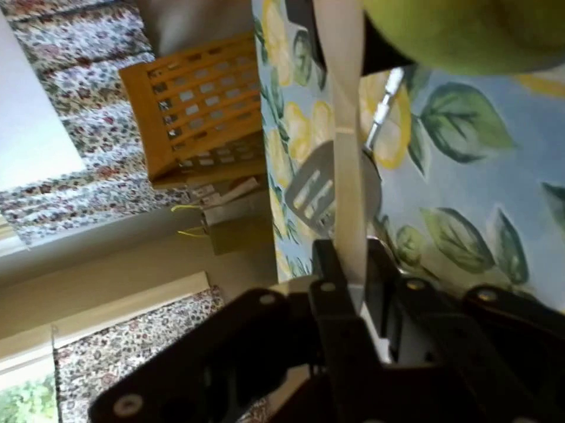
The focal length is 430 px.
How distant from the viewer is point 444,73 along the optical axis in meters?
0.19

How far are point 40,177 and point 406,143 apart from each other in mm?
1516

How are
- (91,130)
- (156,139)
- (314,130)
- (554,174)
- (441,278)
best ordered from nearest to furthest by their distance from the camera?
(554,174), (441,278), (314,130), (156,139), (91,130)

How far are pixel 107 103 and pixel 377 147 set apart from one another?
1.30m

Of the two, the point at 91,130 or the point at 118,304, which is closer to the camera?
the point at 91,130

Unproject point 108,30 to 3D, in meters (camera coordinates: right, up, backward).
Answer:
(-0.509, 0.530, -1.256)

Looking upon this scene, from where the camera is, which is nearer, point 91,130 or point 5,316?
point 91,130

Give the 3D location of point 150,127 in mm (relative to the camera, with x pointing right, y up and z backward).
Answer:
(-370, 235, -1201)

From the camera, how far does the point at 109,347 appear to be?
152.9cm

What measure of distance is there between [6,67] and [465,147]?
4.535ft

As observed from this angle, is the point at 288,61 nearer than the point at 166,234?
Yes

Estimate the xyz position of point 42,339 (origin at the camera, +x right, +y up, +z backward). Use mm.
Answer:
(-872, -466, -1542)

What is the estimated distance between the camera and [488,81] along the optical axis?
6.63 inches

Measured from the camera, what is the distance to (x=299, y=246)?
0.59m

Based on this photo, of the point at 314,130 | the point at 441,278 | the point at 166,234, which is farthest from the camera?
the point at 166,234

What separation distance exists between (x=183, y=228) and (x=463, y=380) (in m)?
1.76

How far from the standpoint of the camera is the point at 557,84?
0.14 metres

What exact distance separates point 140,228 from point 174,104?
0.68 meters

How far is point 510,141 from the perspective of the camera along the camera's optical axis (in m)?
0.17

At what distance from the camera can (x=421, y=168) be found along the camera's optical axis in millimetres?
233

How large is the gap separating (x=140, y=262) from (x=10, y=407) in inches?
26.00

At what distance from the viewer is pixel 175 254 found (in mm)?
1825

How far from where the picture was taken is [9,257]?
1633 millimetres
